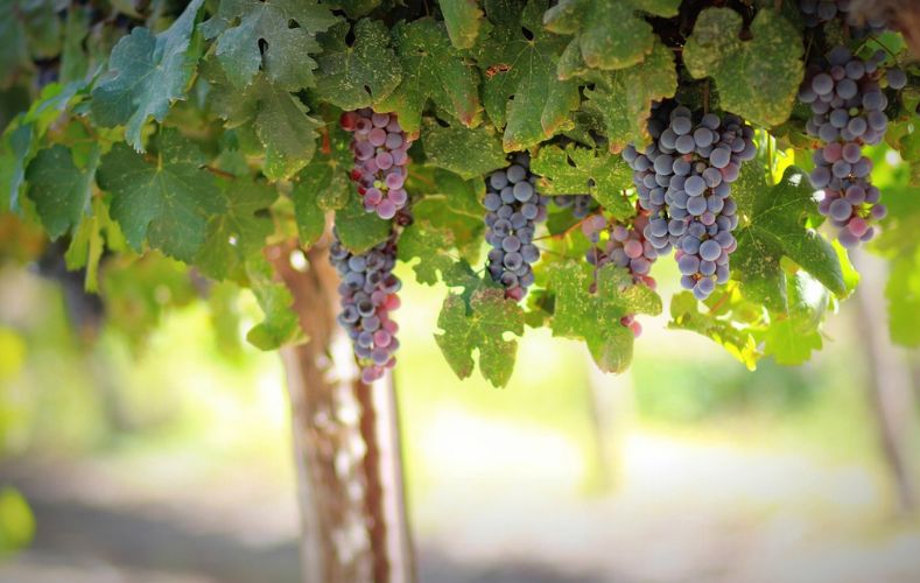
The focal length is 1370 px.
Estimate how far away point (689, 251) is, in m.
0.93
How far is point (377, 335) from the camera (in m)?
1.11
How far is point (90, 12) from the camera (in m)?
1.30
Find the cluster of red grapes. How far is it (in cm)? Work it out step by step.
Location: (693, 190)
Edges: (683, 106), (697, 297)
Apparent size = √((697 - 683)² + (297 - 106)²) = 192 px
True size ≈ 13.0 cm
Depth = focal length × true size / apparent size = 1370 × 13.0 / 192 = 92.8 cm
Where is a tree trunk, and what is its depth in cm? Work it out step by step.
Location: (887, 380)
Edges: (864, 252), (908, 513)
Apparent size = √((908 - 864)² + (513 - 252)²) = 265 px
True size ≈ 75.5 cm
Depth = focal length × true size / apparent size = 1370 × 75.5 / 265 = 390.3 cm
